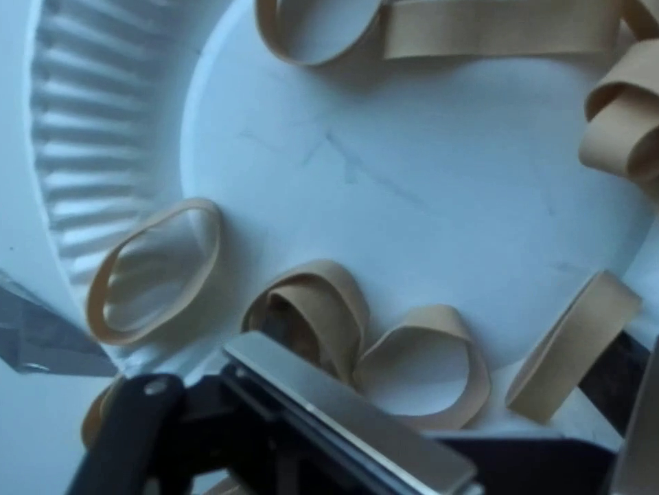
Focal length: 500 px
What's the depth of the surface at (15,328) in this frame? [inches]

~7.9 inches

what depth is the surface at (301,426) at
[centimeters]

~8.8 centimeters

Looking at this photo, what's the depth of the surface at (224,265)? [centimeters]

~17.1 centimeters

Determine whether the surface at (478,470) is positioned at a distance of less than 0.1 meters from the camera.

yes

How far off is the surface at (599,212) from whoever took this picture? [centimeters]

~14.5 centimeters

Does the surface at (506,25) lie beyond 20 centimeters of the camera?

no

